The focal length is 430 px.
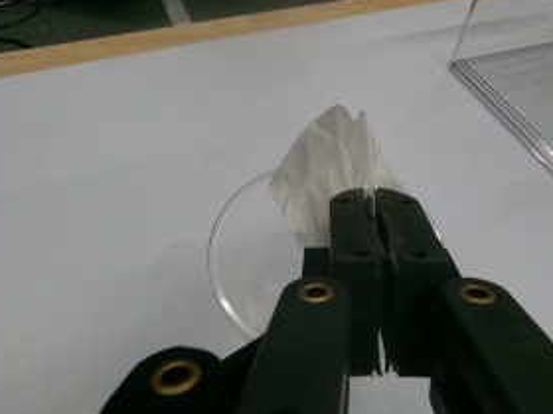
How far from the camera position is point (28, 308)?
0.22m

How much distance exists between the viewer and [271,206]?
258mm

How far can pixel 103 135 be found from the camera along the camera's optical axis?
29.2 centimetres

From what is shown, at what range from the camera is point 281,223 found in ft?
0.82

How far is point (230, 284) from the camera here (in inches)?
8.90

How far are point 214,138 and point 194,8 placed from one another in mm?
1550

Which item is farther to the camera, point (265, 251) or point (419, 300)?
point (265, 251)

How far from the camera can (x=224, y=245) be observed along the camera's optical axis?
0.24 meters

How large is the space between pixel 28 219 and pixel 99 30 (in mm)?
1477

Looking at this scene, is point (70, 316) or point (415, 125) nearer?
point (70, 316)

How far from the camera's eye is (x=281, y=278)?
0.23 meters

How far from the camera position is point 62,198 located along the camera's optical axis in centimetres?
26.0

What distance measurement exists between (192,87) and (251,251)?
0.488 feet

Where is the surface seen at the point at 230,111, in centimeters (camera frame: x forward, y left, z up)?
(30.8, 3.2, 6.8)

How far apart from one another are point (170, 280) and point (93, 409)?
6.4cm

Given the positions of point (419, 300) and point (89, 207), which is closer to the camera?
point (419, 300)

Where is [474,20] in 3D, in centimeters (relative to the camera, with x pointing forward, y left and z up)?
(30.2, -14.8, 14.0)

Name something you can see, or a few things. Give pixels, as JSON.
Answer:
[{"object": "clear dish", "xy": [239, 261]}, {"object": "tea bag", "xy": [332, 166]}]
